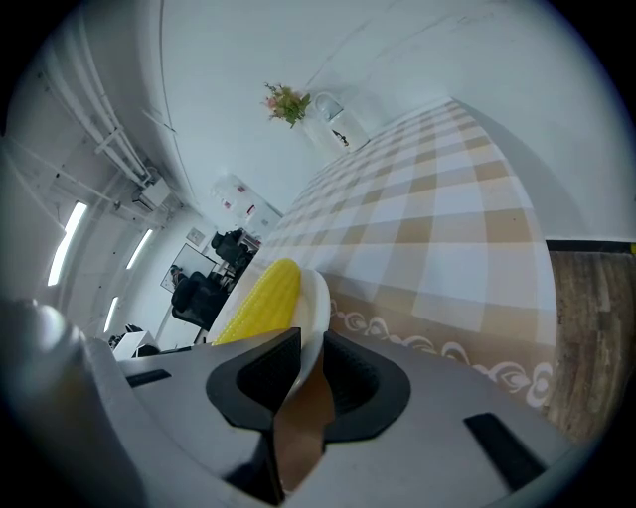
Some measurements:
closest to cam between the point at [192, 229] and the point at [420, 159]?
point at [420, 159]

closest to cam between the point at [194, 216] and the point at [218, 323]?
point at [218, 323]

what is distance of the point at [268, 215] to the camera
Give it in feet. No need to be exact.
5

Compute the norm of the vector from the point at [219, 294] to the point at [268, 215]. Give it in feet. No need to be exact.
3

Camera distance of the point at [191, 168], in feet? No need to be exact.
5

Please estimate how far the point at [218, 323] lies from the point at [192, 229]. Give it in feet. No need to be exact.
20

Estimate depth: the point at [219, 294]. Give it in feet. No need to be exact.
5

